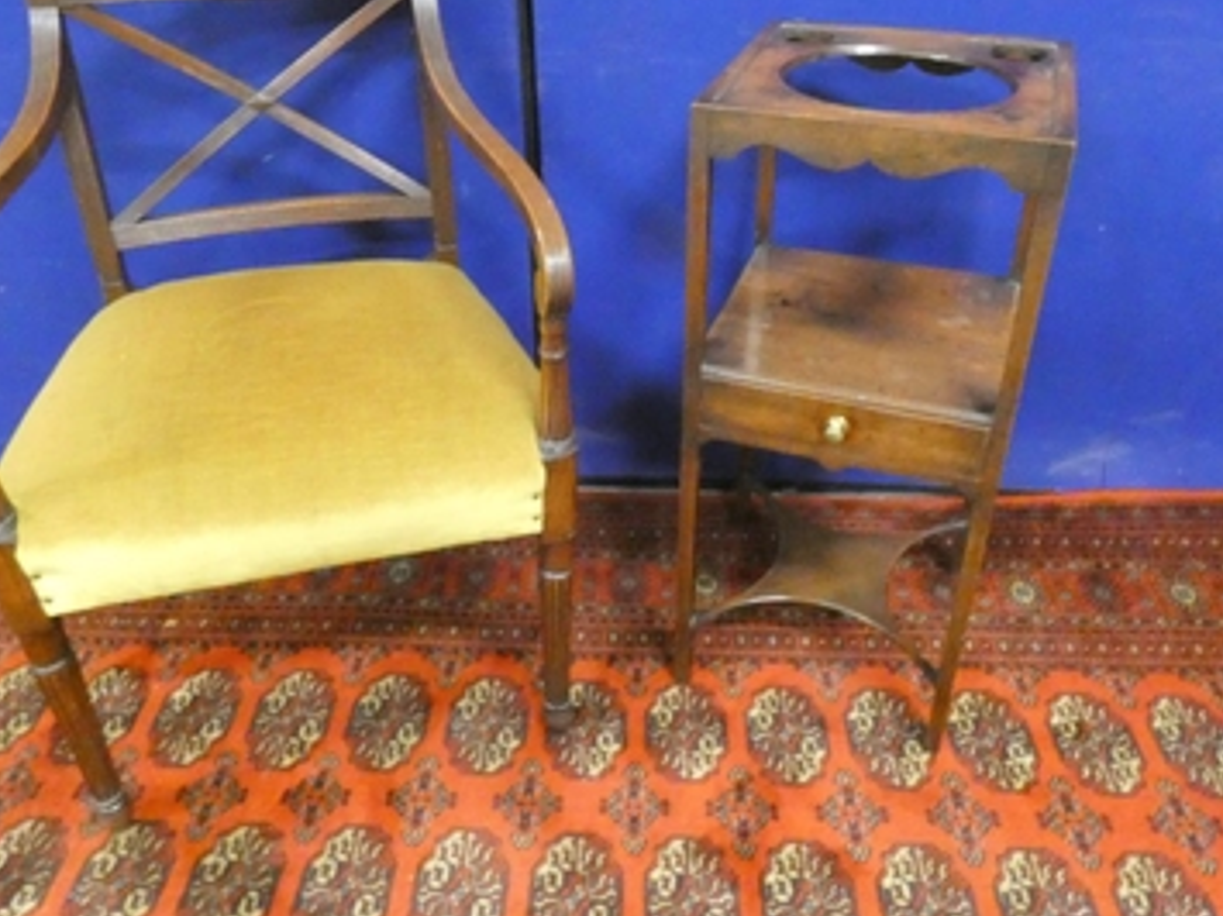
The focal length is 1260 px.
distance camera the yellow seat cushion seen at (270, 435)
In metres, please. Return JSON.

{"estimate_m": 1.12}

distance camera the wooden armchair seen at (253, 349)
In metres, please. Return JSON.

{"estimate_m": 1.22}

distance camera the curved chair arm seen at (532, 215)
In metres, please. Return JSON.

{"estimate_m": 1.07}

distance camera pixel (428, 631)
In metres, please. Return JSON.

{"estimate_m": 1.47}

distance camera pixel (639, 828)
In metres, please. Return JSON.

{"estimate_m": 1.26}

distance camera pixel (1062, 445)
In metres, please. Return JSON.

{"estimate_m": 1.64}

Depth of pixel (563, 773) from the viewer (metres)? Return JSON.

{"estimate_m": 1.32}

